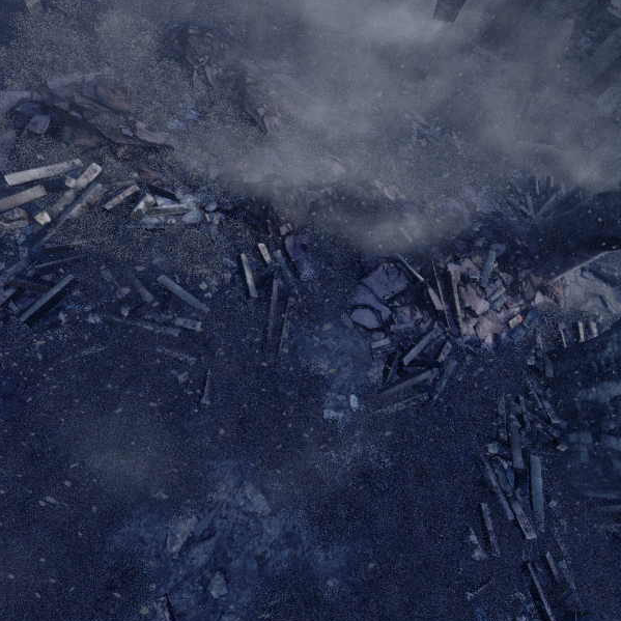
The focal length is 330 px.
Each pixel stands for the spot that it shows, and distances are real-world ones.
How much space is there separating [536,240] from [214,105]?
11.1m

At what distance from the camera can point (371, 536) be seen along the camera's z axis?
20.7 ft

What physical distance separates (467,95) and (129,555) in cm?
1605

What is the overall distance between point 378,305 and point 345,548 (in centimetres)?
510

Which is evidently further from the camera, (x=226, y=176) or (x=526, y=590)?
(x=226, y=176)

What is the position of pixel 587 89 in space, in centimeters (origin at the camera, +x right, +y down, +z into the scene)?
(996, -795, 1162)

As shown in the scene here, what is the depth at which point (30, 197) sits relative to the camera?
660 cm

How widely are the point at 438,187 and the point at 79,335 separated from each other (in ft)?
35.8

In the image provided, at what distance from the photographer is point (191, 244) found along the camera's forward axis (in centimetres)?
749

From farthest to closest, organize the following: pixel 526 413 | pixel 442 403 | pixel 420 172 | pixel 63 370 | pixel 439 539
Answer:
pixel 420 172
pixel 526 413
pixel 442 403
pixel 439 539
pixel 63 370

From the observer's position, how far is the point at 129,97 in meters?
8.60

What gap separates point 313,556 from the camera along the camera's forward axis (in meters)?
5.96

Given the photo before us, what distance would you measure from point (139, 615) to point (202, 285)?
5.45 metres

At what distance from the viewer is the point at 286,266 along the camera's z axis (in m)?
7.85

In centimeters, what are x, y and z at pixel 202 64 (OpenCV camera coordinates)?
(-325, -742, 986)

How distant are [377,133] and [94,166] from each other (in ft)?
28.4

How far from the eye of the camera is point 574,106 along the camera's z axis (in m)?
11.8

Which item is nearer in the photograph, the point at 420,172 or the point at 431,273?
the point at 431,273

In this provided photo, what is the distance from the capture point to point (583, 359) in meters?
8.07

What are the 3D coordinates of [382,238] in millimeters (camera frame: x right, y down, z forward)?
(1964, -1971, 9018)

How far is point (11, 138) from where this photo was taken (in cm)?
732

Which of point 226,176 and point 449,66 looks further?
point 449,66

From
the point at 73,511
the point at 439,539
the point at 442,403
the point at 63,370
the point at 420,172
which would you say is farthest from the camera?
the point at 420,172
